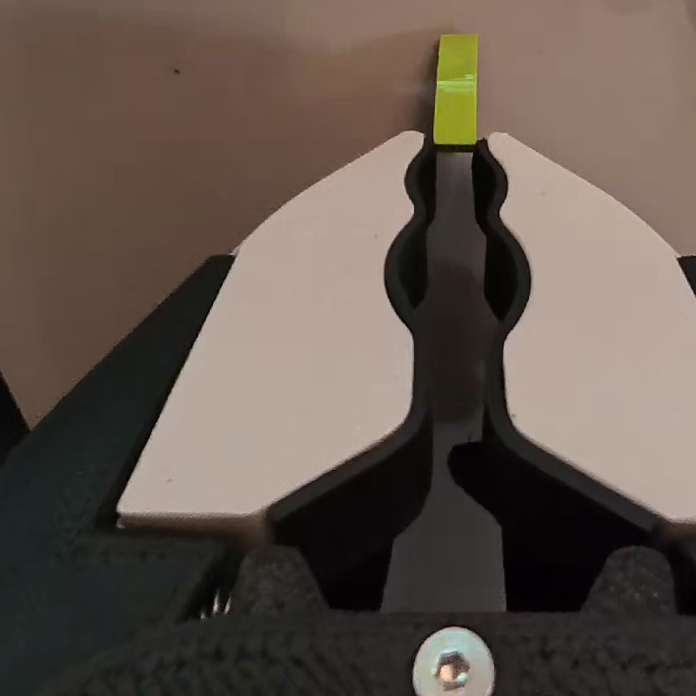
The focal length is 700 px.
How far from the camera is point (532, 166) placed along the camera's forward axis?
0.351 ft

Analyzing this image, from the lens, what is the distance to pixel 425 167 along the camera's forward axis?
11.6 centimetres

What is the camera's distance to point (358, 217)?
0.10m

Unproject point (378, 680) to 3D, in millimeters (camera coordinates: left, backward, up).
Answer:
(-3, -57, -22)

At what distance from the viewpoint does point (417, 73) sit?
140mm

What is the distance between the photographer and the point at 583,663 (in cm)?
5.5

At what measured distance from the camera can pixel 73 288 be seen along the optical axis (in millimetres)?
140

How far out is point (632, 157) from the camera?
0.15 m

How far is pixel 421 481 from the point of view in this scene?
8.0 cm

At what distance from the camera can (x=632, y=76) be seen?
144 mm
